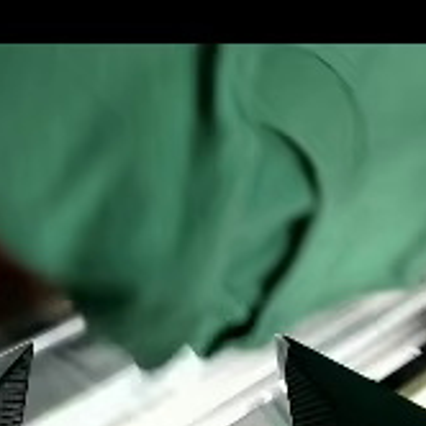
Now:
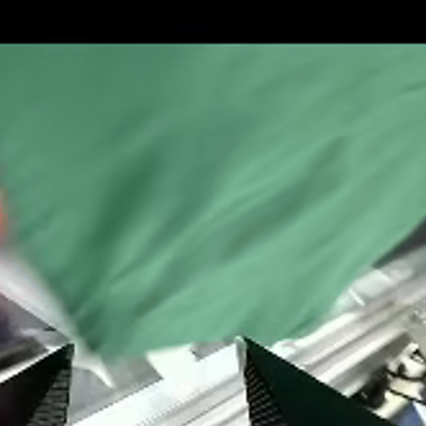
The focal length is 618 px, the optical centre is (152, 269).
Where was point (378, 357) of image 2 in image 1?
out of view
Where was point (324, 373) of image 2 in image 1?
[335, 347]
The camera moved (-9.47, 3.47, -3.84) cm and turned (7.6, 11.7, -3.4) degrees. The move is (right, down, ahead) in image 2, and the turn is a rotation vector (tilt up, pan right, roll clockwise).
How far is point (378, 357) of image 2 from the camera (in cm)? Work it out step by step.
Same point in image 1: out of view, so can't triangulate
Depth ≈ 60.2 cm
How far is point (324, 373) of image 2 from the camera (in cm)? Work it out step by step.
Same point in image 1: (335, 347)
Lens distortion: small
Corrected for the turn = (335, 347) rotated by (-7.6, -11.7, 3.4) degrees = (199, 435)
Parallax in x = 199 - 324 = -125 px
Pixels from centre = 199 - 152 = 47 px
Depth = (focal length × move right - pixels from centre × move ahead) / parallax = (618 × (-9.47) - 47 × (-3.84)) / (-125) = (-5852.46 - (-180.48)) / (-125) = -5671.98 / (-125) = 45.4 cm
